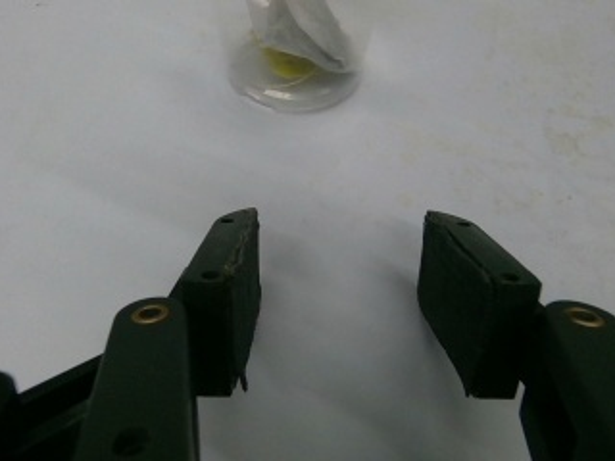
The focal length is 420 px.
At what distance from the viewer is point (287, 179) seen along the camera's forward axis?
5.02 inches

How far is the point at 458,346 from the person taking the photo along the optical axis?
7.9 centimetres

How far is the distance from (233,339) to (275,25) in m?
0.096

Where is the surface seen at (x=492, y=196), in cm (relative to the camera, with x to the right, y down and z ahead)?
(5.6, -1.0, 12.6)

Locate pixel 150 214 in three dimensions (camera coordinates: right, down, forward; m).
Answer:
(-0.045, -0.005, 0.120)

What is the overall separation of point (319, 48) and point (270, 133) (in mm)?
31

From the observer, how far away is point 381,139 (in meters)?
0.137

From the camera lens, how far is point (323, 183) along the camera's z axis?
127 mm

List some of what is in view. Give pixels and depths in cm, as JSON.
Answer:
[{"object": "cup", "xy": [295, 52], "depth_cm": 13.2}]

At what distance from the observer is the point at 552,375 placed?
0.060 m

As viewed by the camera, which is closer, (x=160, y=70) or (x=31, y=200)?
(x=31, y=200)

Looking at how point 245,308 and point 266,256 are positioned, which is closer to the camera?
point 245,308

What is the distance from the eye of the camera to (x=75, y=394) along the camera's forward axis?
0.062m

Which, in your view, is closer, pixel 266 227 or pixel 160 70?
pixel 266 227

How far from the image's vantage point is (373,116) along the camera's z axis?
14.2cm

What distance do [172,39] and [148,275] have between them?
10.0 centimetres

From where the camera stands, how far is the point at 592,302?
0.109 m

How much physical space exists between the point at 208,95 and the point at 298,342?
9.2cm
